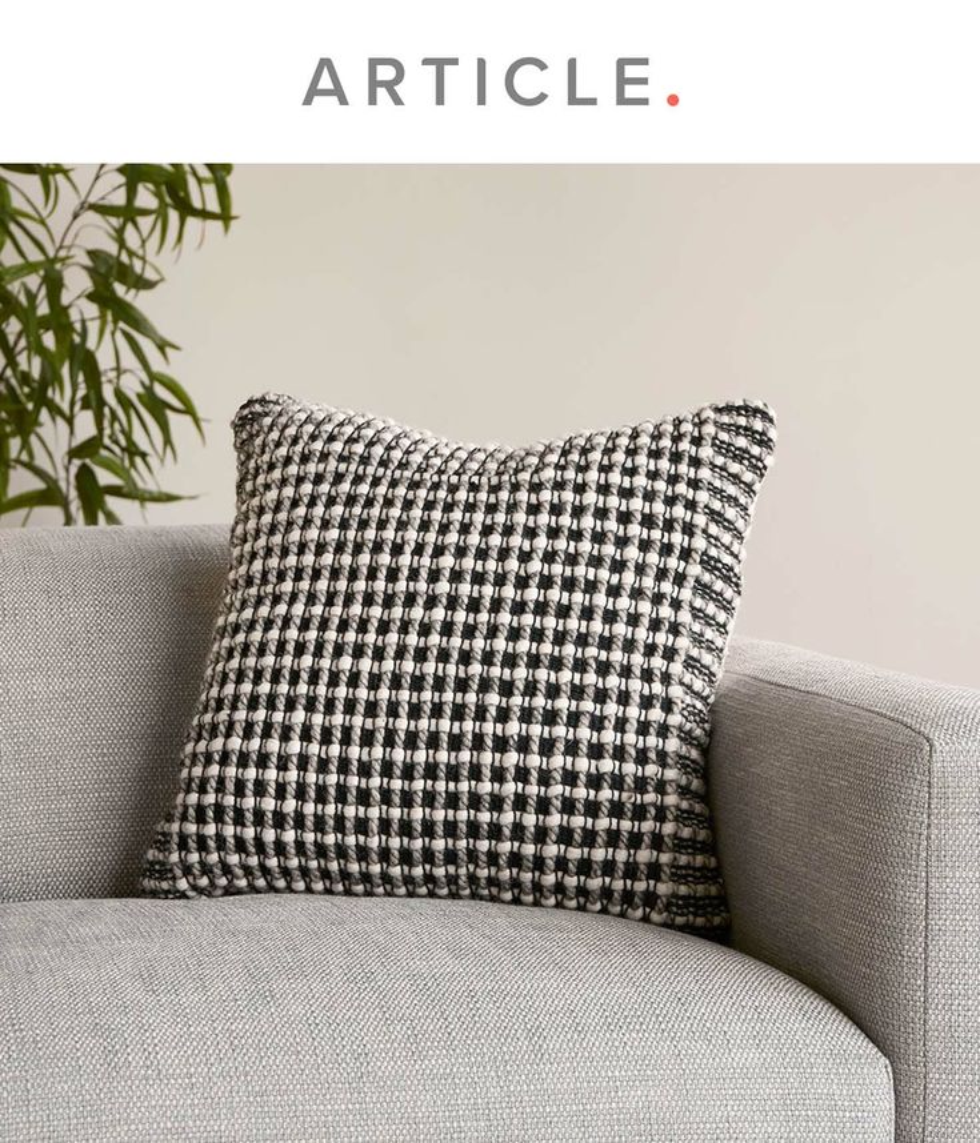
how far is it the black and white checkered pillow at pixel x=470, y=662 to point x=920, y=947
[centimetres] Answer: 45.6 cm
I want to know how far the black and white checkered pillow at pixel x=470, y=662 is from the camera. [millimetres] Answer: 2032 mm
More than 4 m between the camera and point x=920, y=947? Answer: no
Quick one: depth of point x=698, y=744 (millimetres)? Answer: 2044 mm
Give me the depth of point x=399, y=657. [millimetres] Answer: 2042 mm
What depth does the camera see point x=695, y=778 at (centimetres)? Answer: 203.4 cm
